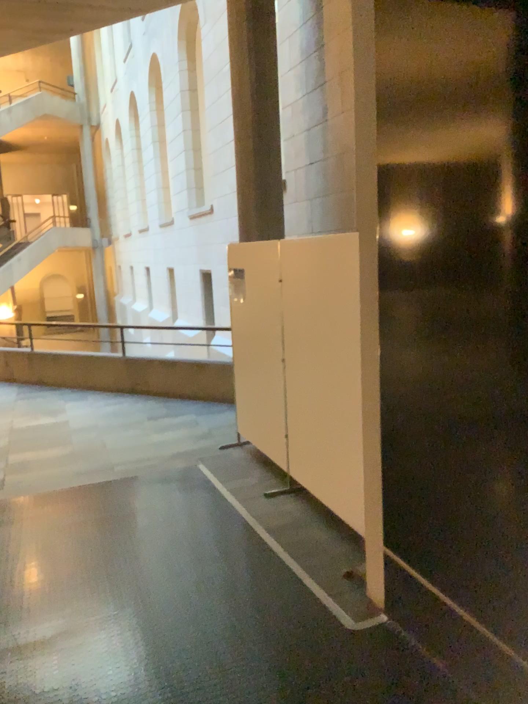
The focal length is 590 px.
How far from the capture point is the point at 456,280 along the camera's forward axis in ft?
6.64

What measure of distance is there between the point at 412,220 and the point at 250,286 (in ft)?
9.20

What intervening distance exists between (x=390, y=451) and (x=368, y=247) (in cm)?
91

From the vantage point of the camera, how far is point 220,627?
266cm

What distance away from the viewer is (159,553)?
345cm

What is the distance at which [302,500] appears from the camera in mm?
4371

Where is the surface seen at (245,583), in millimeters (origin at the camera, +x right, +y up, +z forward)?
(-94, -1239, 3043)

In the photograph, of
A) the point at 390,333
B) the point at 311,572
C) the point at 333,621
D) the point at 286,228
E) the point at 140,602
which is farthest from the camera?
the point at 286,228

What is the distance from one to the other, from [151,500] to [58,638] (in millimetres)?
1717

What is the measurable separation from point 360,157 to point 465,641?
198cm

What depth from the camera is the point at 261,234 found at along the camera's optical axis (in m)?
4.82

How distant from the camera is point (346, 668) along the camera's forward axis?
233 cm

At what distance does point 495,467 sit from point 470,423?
17cm

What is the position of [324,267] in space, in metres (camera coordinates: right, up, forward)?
(0.38, 0.48, 3.61)

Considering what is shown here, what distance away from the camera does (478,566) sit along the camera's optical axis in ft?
6.76

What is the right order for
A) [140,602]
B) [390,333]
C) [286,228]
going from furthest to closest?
1. [286,228]
2. [140,602]
3. [390,333]

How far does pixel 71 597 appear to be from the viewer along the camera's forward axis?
3.01 metres

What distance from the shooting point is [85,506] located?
4.32 metres

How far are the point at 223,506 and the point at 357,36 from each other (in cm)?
308

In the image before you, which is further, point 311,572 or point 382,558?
point 311,572

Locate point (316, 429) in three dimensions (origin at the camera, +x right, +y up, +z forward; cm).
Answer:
(37, -58, 402)

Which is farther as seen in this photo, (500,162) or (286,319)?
(286,319)

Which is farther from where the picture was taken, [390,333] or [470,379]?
[390,333]
